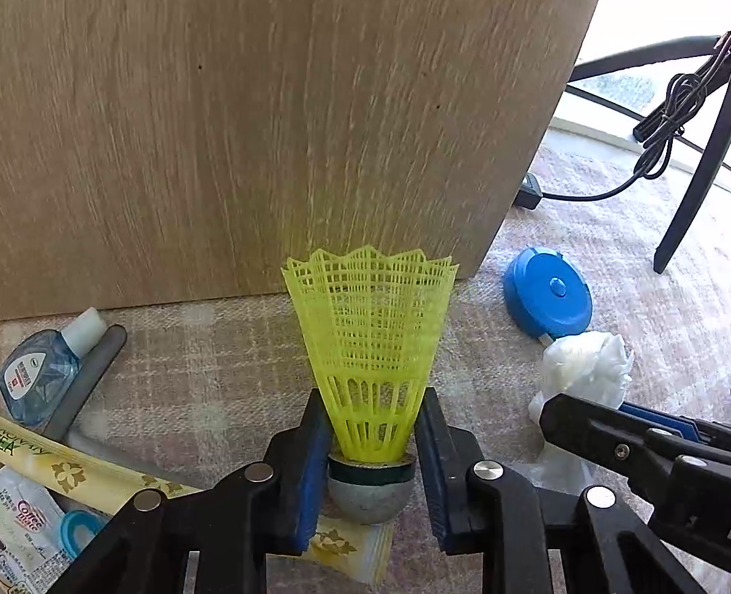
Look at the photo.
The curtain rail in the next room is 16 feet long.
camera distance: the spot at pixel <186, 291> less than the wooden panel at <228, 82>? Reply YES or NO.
NO
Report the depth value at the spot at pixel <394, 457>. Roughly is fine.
10 cm
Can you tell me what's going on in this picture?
A black gripper is positioned around a yellow shuttlecock on a checked cloth, with a small bottle, sachets, a round blue object and a crumpled white plastic bag lying nearby.
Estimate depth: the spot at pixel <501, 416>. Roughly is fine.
16 cm
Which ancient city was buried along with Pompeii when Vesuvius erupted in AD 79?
Herculaneum
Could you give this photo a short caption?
Gripper closing in on a shuttlecock
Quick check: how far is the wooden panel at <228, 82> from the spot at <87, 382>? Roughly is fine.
12 cm
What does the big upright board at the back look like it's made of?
Wood, or a wood-effect board
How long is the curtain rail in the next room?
16 feet
